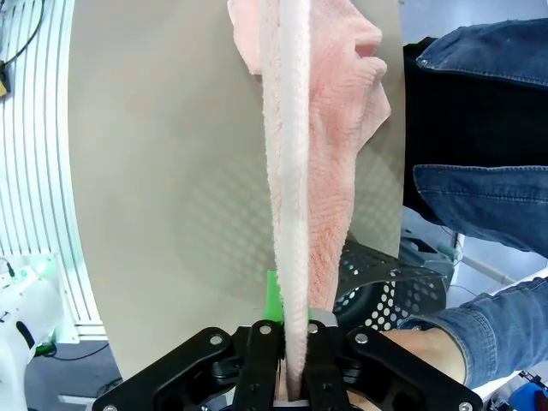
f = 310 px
Input: i need the depth for pixel 26,246
Options: 0.282 metres | 1.058 metres | 0.546 metres
Output: 0.546 metres
Input: Checking: how far is pixel 217,261 from my camera right now?
Options: 0.946 metres | 0.155 metres | 0.283 metres | 0.518 metres
Output: 0.518 metres
Input: What's the range from the camera to pixel 358,247?
Options: 0.517 metres | 0.250 metres | 1.070 metres
Output: 0.517 metres
Input: From the camera, how far is pixel 430,73?
Options: 0.463 metres | 0.281 metres
Output: 0.463 metres
